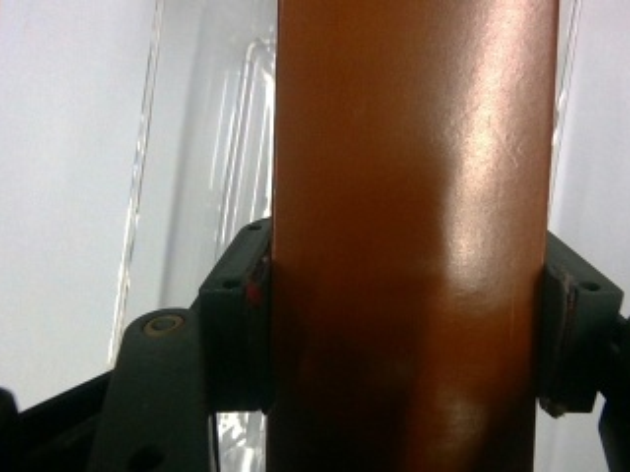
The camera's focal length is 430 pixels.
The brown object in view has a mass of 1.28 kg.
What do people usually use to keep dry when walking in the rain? An umbrella
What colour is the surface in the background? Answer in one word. White
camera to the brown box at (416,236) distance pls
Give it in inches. 3.0
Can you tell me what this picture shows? A glossy brown, box-like object is held between two dark gripper fingers, with a clear plastic tray or container behind it on a white surface.
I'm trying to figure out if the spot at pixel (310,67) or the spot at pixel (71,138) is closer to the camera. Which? spot at pixel (310,67)
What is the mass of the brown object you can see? The brown object has a mass of 1.28 kg.
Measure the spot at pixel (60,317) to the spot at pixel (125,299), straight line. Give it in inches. 1.9
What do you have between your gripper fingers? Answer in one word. Box
